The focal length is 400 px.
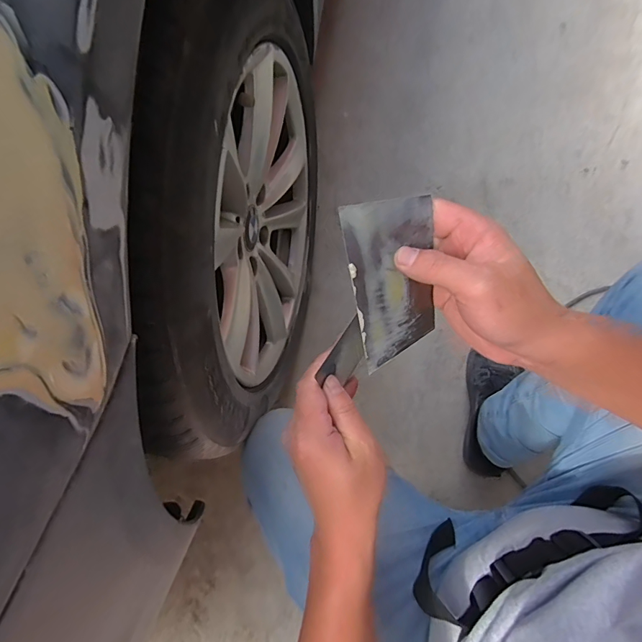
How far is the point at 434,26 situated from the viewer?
1.036 metres

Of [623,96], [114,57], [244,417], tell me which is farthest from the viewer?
[623,96]

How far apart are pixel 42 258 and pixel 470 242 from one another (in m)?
0.246

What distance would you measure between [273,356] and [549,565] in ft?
1.598

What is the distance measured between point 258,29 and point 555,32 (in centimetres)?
100.4

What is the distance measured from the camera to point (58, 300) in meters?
0.179

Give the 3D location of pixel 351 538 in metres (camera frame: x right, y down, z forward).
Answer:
(0.023, 0.161, 0.300)

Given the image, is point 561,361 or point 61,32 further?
point 561,361

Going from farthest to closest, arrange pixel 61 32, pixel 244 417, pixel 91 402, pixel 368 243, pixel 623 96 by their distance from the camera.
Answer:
pixel 623 96 > pixel 244 417 > pixel 368 243 > pixel 91 402 > pixel 61 32

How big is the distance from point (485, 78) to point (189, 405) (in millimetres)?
1067

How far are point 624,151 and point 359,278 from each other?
104.0 centimetres

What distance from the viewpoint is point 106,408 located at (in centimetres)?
22.4

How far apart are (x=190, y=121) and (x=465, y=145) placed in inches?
33.57

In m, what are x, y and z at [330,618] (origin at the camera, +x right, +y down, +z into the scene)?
(0.007, 0.219, 0.297)

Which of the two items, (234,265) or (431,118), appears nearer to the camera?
(234,265)

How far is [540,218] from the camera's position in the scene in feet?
3.072

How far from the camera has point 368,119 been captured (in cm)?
98.8

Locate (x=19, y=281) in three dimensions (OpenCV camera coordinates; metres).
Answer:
(-0.121, -0.016, 0.163)

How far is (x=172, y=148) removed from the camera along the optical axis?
0.308 m

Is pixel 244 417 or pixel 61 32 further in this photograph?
pixel 244 417

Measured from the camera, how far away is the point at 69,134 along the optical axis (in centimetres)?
16.8

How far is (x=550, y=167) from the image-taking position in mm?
962

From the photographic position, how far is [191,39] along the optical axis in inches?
12.28
